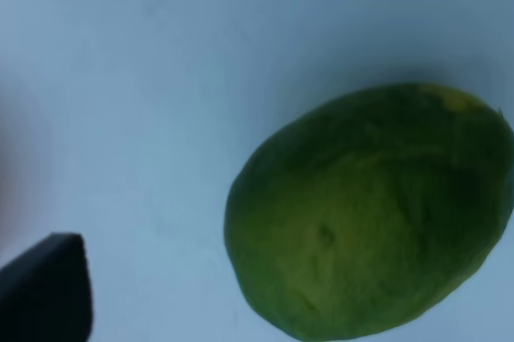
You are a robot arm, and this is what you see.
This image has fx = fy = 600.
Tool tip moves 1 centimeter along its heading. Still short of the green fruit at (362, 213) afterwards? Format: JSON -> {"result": true}
